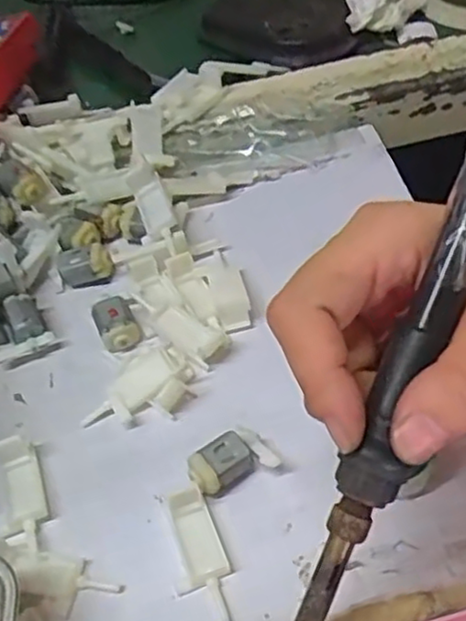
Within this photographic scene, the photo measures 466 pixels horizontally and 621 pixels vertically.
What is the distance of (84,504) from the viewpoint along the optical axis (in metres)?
0.315

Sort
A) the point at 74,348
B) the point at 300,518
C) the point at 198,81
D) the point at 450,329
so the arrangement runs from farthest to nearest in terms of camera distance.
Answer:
the point at 198,81 > the point at 74,348 > the point at 300,518 > the point at 450,329

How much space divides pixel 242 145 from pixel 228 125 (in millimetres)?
18

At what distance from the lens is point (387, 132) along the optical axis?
0.476m

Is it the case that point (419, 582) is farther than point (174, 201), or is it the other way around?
point (174, 201)

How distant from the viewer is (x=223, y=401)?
13.37 inches

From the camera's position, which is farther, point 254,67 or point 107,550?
point 254,67

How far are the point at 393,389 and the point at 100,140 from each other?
284 millimetres

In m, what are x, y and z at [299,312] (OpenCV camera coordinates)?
(0.019, 0.001, 0.197)

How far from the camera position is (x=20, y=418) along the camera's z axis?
13.69 inches

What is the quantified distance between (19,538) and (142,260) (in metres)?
0.159

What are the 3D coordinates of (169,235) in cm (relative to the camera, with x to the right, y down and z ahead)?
(-3.5, -4.0, 38.8)

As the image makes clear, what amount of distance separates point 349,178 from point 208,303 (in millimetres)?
130

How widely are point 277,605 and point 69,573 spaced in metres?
0.090

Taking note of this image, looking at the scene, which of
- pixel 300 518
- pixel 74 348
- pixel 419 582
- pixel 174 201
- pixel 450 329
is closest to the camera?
pixel 450 329

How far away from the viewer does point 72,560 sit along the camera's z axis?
295mm

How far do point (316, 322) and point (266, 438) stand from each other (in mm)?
140

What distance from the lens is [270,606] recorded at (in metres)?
0.272

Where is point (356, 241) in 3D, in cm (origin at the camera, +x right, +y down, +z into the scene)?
(3.7, -2.0, 20.9)

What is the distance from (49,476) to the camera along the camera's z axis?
0.325 m

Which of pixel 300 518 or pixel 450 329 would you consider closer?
pixel 450 329

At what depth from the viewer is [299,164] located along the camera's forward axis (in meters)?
0.440

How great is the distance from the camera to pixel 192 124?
452 mm
